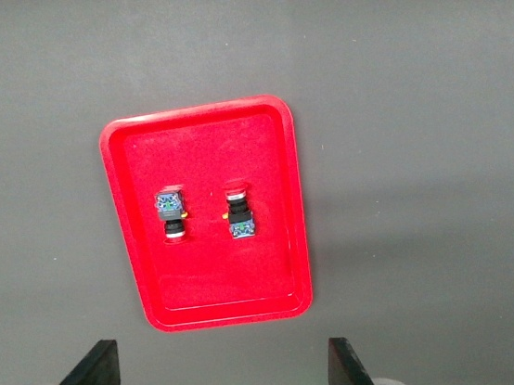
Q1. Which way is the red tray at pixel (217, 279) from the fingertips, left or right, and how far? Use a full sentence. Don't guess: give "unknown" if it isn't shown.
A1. The TCP must translate sideways to align with the red tray at pixel (217, 279), by 3.9 centimetres left.

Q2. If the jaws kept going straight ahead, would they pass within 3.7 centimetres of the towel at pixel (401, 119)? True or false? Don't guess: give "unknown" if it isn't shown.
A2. unknown

